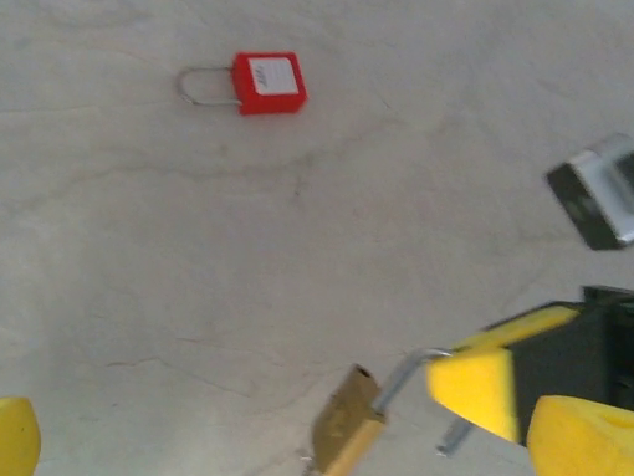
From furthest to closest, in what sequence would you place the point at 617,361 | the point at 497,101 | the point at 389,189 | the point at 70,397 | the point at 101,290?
the point at 497,101
the point at 389,189
the point at 101,290
the point at 70,397
the point at 617,361

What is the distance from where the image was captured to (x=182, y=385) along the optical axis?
276 millimetres

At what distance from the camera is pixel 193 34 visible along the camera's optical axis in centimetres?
34.2

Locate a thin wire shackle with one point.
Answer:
(210, 103)

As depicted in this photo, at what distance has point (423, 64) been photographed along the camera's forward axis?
1.386 ft

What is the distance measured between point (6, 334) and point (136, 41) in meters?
0.205

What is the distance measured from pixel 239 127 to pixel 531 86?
0.294 meters

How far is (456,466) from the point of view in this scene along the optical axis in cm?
33.3

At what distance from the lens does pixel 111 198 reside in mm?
288

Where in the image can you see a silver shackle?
(394, 387)

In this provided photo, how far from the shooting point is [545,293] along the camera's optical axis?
0.405m

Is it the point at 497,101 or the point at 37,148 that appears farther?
the point at 497,101

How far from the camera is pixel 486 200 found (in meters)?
0.408

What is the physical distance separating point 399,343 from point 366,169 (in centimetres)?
12.8

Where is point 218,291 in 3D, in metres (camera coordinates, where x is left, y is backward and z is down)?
(0.062, -0.300, 0.033)

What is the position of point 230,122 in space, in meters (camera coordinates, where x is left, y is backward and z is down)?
(0.060, -0.334, -0.080)

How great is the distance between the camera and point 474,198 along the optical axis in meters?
0.403

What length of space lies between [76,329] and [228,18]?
0.244 metres

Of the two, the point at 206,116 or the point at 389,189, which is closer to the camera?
the point at 206,116
